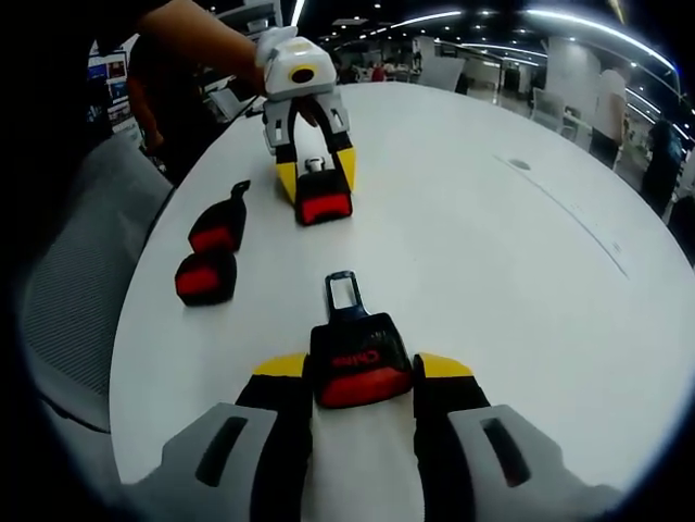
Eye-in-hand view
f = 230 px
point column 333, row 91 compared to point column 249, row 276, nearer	point column 249, row 276
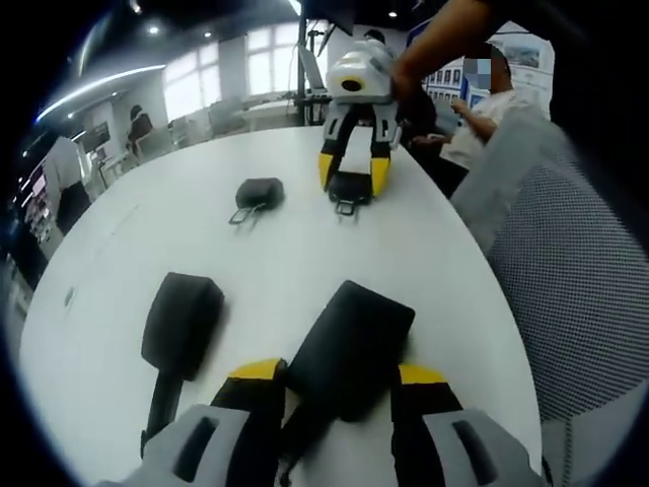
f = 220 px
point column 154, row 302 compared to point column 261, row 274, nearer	point column 154, row 302
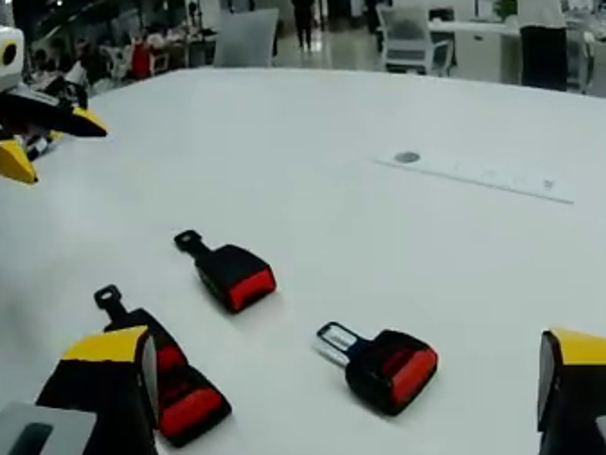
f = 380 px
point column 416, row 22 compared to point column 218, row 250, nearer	point column 218, row 250
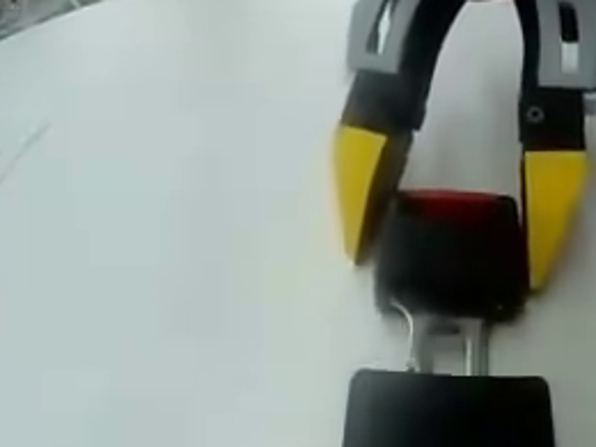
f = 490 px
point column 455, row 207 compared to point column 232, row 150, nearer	point column 455, row 207
